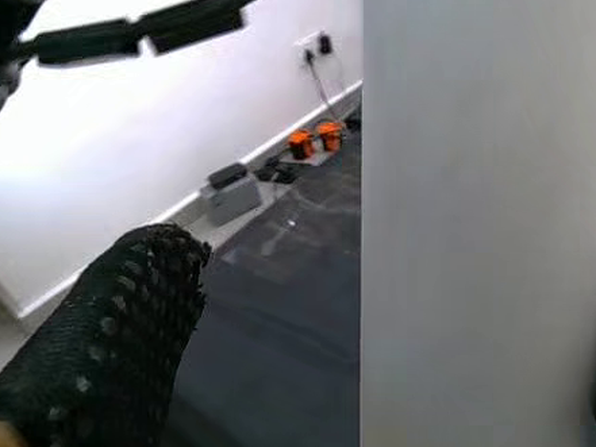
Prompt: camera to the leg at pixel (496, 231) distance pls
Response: 6.3 cm

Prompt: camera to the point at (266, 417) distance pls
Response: 29.6 cm

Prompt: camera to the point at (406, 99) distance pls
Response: 6.4 cm

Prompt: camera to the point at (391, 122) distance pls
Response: 6.6 cm

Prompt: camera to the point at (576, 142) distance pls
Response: 6.0 cm

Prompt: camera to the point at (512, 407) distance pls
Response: 6.9 cm

